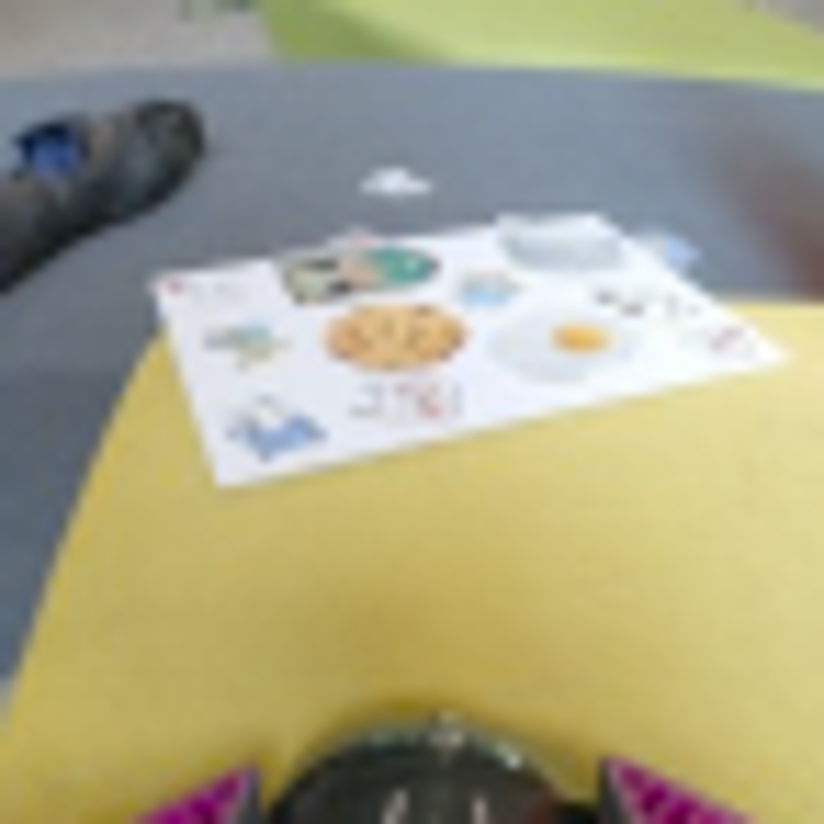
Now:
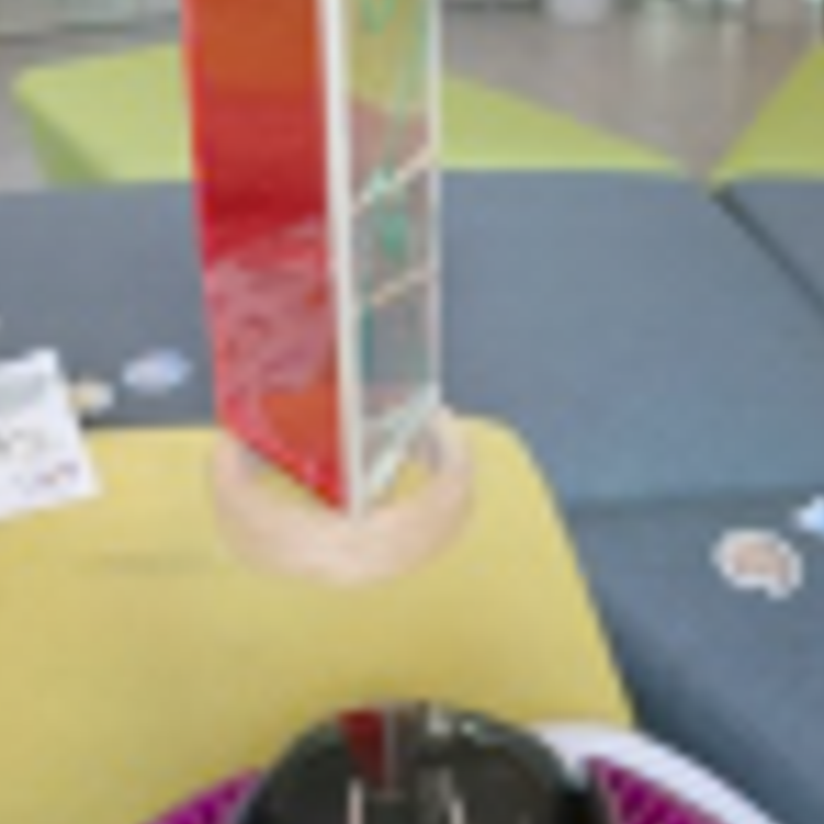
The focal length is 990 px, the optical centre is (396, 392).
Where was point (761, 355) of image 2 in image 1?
out of view
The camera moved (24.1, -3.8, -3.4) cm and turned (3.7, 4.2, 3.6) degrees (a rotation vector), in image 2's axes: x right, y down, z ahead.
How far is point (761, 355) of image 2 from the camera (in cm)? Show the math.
Match in image 1: out of view, so can't triangulate
Estimated depth: about 59.7 cm
